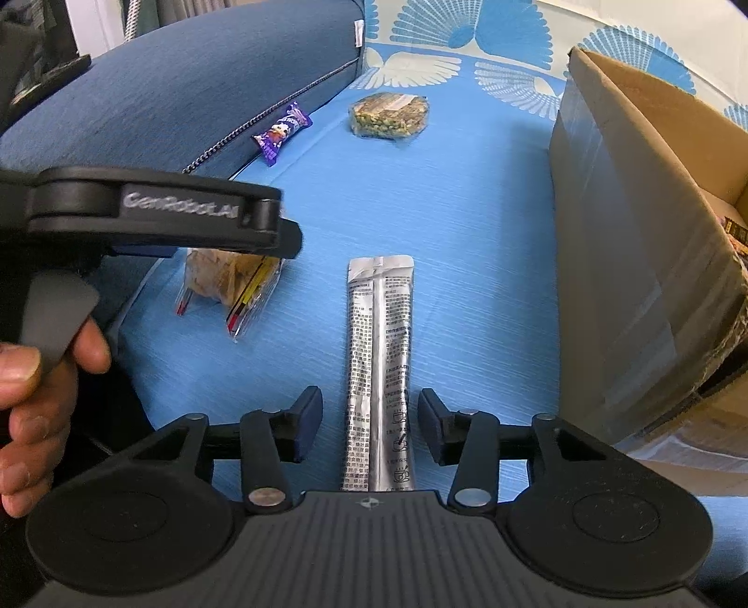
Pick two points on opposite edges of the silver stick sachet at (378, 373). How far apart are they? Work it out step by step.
Real span ≈ 3.1 cm
Opposite edges: (347, 373), (409, 373)
Span in pixels = 409 − 347 = 62 px
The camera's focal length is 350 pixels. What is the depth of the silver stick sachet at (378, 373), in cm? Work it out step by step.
Depth = focal length × real span ÷ span in pixels = 350 × 3.1 ÷ 62 = 17.5 cm
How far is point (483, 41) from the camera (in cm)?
42.8
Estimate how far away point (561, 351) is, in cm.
18.4
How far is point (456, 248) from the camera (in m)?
0.24
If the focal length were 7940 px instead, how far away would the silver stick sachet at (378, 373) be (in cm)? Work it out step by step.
Depth = focal length × real span ÷ span in pixels = 7940 × 3.1 ÷ 62 = 397.0 cm
